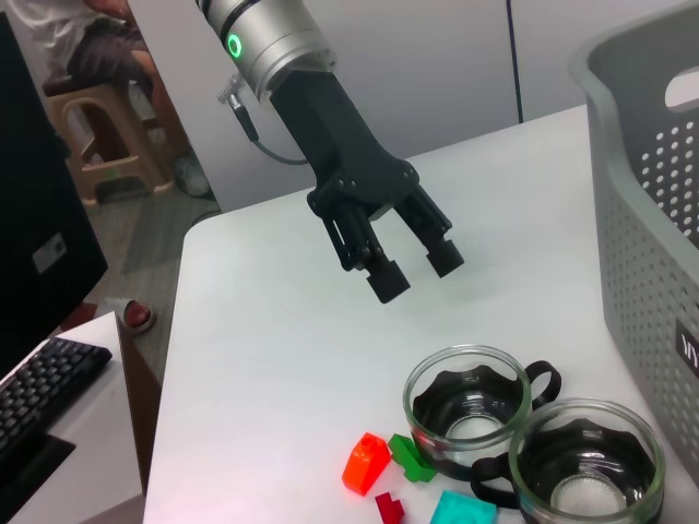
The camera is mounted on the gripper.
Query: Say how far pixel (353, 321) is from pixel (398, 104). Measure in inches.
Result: 13.1 inches.
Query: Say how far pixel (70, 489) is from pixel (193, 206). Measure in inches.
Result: 64.8 inches.
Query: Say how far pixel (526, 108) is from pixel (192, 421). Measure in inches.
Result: 20.8 inches.
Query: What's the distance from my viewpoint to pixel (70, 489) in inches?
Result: 29.6 inches.
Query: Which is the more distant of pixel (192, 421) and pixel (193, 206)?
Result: Pixel (193, 206).
